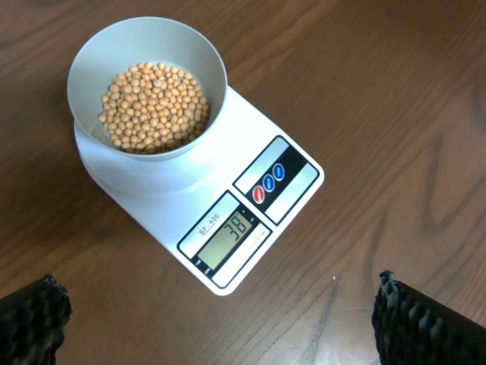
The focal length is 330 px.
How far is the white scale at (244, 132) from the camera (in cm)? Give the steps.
Actual size ≈ 15.1 cm
Edges: (139, 223), (249, 104)
Size in pixels = √((249 − 139)² + (223 − 104)²) = 162 px
Distance = focal length × actual size / size in pixels = 330 × 15.1 / 162 = 30.8 cm
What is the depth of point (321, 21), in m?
0.378
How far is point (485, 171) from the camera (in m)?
0.341
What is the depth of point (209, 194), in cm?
29.1
